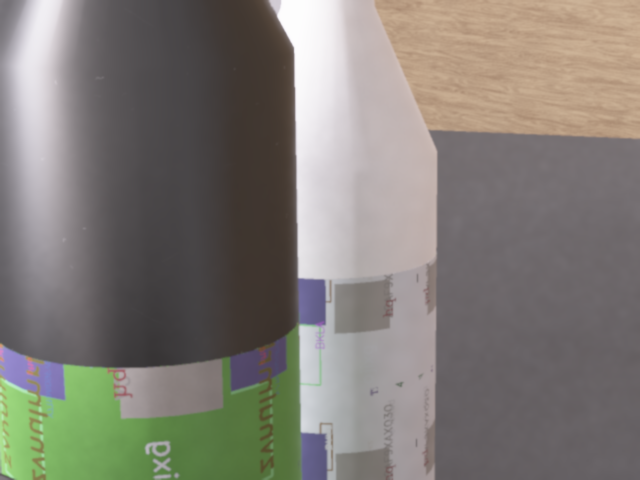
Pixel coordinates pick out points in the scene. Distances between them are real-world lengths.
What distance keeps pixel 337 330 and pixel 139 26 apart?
0.512 ft

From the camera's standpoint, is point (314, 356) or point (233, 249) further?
point (314, 356)

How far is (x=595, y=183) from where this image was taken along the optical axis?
1.37 meters

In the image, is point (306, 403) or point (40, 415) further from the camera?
point (306, 403)

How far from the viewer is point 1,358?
1.260 feet

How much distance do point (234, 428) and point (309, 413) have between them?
103 mm

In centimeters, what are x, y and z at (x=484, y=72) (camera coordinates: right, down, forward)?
(45.2, -46.0, 383.3)

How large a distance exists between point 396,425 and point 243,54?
176mm

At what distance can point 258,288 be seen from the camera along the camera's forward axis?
373 millimetres

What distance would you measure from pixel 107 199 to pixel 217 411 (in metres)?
0.07

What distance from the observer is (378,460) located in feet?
1.59

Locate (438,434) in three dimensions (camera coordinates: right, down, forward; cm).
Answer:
(6.2, 10.2, 73.1)

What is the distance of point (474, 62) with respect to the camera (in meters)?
3.86

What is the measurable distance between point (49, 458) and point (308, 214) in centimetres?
12.9

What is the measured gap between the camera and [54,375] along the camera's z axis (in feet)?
1.21

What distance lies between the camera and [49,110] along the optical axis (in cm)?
35.0

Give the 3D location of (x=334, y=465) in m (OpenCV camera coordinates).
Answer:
(0.005, 0.078, 0.480)

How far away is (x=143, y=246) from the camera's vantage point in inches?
13.96

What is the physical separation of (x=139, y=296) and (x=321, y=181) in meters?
0.12

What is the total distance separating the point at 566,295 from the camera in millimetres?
985

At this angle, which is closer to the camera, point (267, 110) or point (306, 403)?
point (267, 110)
